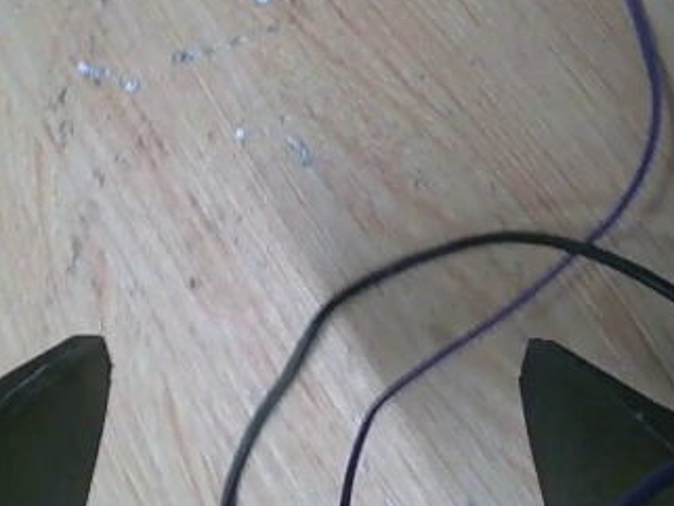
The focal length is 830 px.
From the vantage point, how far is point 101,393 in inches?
5.58

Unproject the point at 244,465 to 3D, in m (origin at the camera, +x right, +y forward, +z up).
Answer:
(-0.023, 0.203, -0.052)

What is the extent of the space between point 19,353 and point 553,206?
14.7cm

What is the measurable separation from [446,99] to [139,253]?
8.6 centimetres

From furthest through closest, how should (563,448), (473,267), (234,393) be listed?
1. (234,393)
2. (473,267)
3. (563,448)

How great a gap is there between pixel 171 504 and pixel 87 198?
0.269ft

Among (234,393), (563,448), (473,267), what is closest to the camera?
(563,448)

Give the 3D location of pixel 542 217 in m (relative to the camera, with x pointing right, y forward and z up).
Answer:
(0.044, 0.175, 0.008)

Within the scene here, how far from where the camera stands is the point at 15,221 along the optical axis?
223 millimetres

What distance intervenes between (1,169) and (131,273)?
0.049 m

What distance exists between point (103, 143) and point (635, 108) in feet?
0.420

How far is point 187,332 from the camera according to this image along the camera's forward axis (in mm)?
206

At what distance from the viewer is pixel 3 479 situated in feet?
0.322

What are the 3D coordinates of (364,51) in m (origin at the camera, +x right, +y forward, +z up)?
(0.006, 0.186, 0.045)

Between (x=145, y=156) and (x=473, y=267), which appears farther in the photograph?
(x=145, y=156)

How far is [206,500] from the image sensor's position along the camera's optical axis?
0.680ft

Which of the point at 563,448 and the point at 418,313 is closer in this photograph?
the point at 563,448

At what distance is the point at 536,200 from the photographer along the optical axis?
0.175 metres

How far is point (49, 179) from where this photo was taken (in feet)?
0.715

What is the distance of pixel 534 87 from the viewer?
17.4 centimetres

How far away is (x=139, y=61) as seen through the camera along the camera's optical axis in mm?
206

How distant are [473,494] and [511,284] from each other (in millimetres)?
48

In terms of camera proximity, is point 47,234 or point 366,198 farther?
point 47,234
